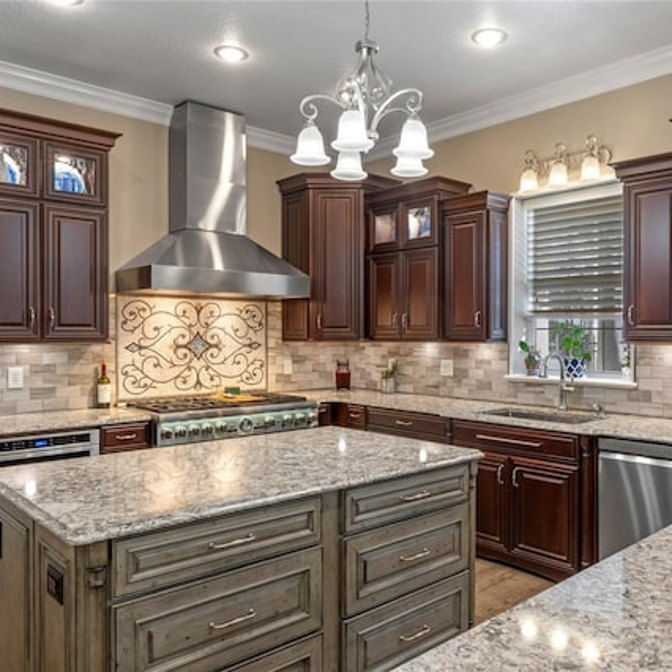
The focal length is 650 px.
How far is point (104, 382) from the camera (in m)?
4.504
